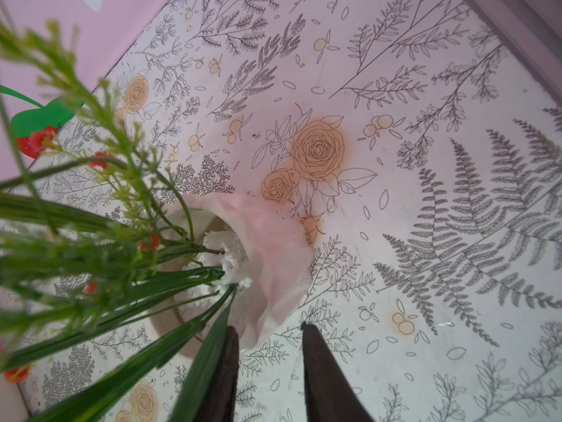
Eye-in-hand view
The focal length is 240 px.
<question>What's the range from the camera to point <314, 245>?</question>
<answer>18 centimeters</answer>
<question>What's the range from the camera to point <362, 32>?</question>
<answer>17 centimeters</answer>
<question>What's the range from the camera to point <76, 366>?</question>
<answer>27 centimeters</answer>
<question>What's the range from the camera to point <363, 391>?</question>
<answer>16 centimeters</answer>
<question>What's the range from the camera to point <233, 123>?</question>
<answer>21 centimeters</answer>
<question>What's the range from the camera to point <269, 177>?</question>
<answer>19 centimeters</answer>
